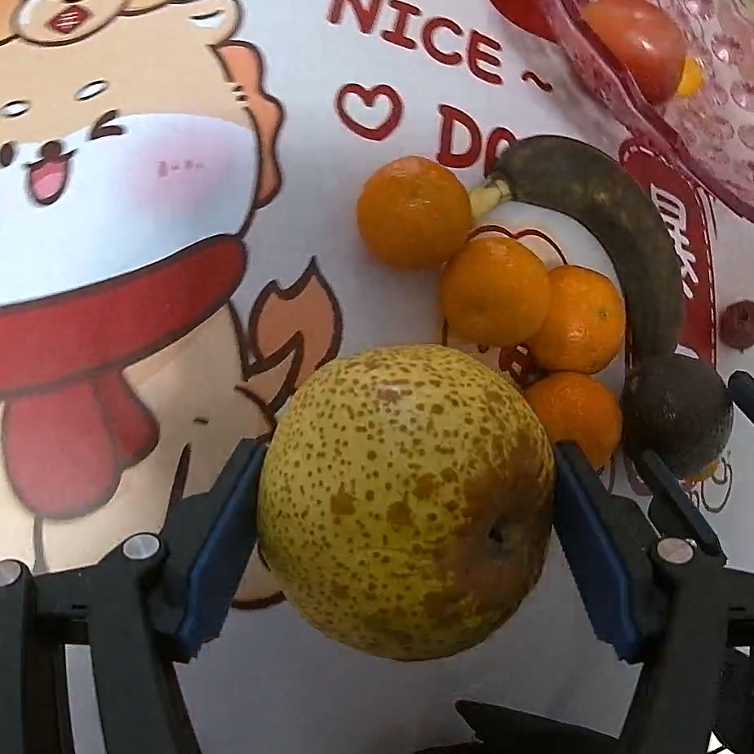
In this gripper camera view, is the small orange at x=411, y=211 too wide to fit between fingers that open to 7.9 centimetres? no
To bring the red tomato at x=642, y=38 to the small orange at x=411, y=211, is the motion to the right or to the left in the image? left
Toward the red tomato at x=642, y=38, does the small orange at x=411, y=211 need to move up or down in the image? up
